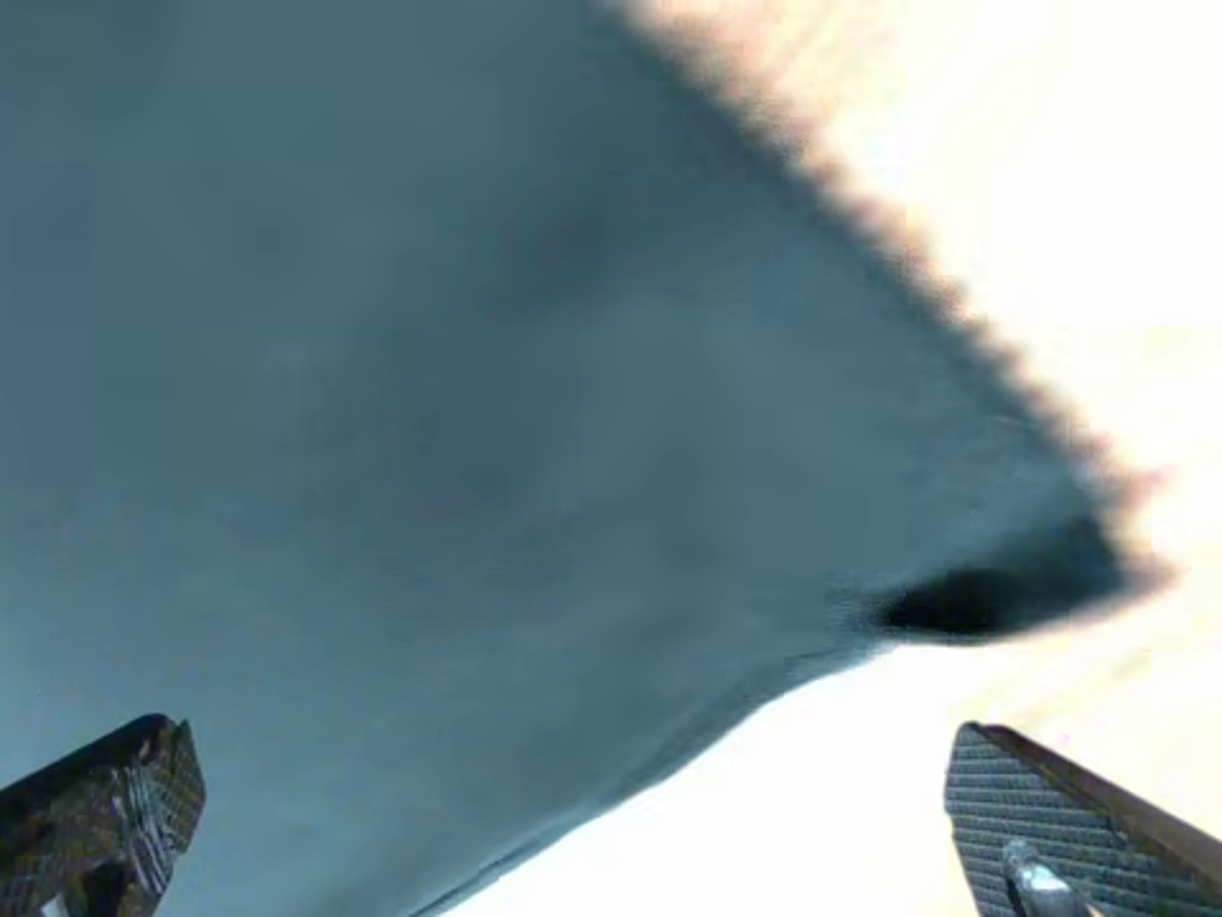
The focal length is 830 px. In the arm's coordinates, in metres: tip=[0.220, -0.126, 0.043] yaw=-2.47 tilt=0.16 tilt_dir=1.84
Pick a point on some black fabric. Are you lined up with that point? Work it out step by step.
Black fabric: pixel (372, 421)
Going straight down, the gripper lands at: (595, 483)
Offset right in the image ≈ -0.038 m
Offset up in the image ≈ 0.011 m
Image right, in the arm's axes = (cos(yaw), sin(yaw)) = (cos(-2.47), sin(-2.47)) = (-0.783, -0.622)
Image up, in the arm's axes = (-sin(yaw), cos(yaw)) = (0.622, -0.783)
Move = offset right × image right + offset up × image up = -0.038 × (-0.783, -0.622) + 0.011 × (0.622, -0.783) = (0.037, 0.015) m
Goal = tip + move = (0.220, -0.126) + (0.037, 0.015) = (0.257, -0.111) m
Distance to move = √(0.037² + 0.015²) = 0.040 m
Lined up (within 0.02 m)? 0.040 ≥ 0.02, so no
